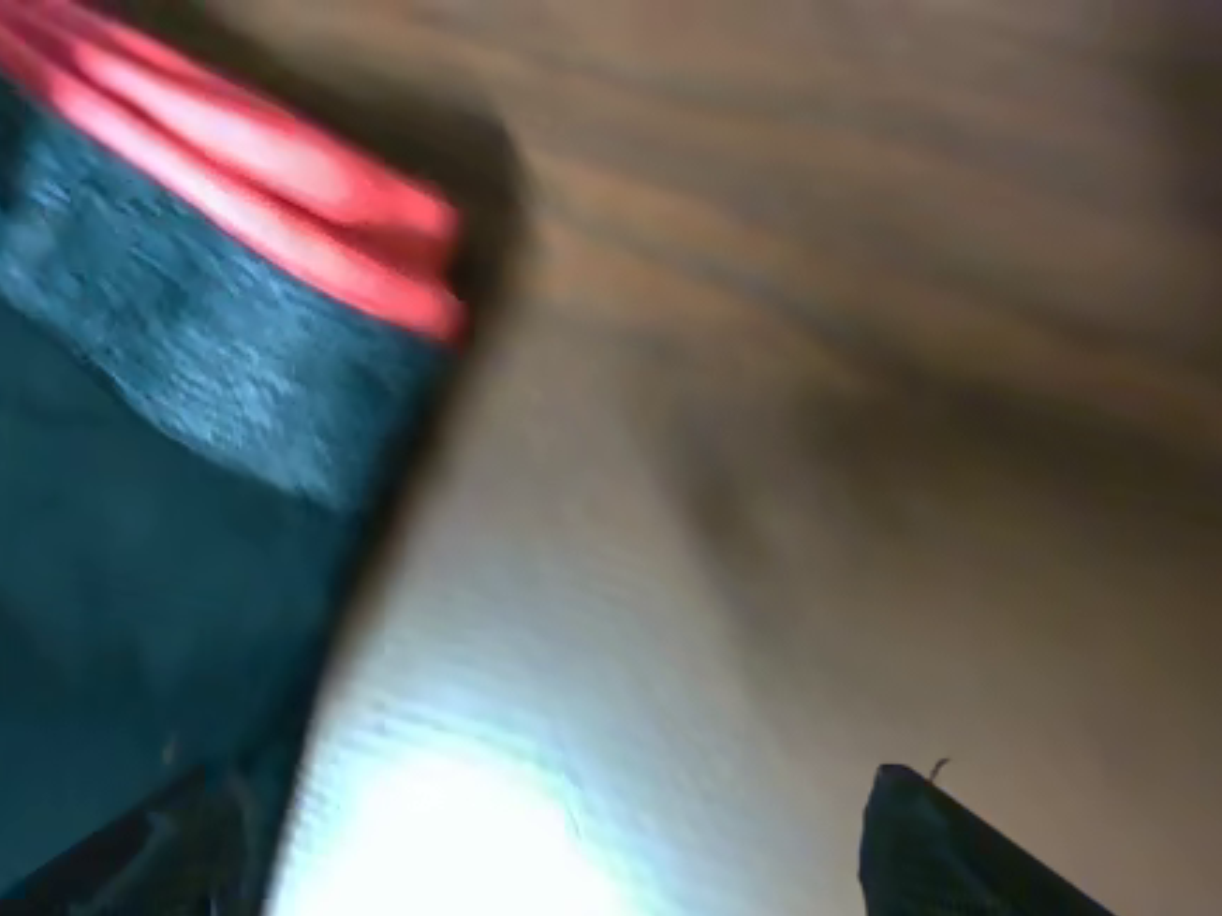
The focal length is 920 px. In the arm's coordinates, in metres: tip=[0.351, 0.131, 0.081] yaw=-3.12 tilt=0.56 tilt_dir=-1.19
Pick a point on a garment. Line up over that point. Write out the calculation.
Garment: pixel (43, 422)
Where the gripper would land: (655, 716)
Offset right in the image ≈ -0.138 m
Offset up in the image ≈ 0.062 m
Image right, in the arm's axes = (cos(yaw), sin(yaw)) = (cos(-3.12), sin(-3.12)) = (-1.000, -0.022)
Image up, in the arm's axes = (-sin(yaw), cos(yaw)) = (0.022, -1.000)
Move = offset right * image right + offset up * image up = -0.138 * (-1.000, -0.022) + 0.062 * (0.022, -1.000) = (0.139, -0.059) m
Goal = tip + move = (0.351, 0.131) + (0.139, -0.059) = (0.490, 0.072) m
Distance to move = sqrt(0.139^2 + (-0.059)^2) = 0.151 m
Lined up before moving (within 0.02 m)? 0.151 >= 0.02, so no
